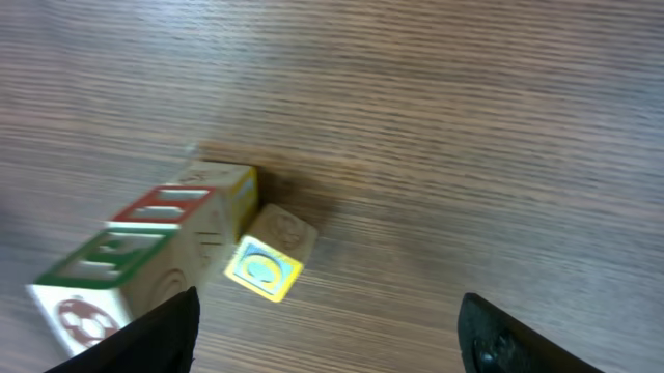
end effector lateral offset to the letter block at x=275, y=247 (cm; use signs: + is right) = -2.4
fingertip plane to the letter block at x=275, y=247 (cm) = 5.2
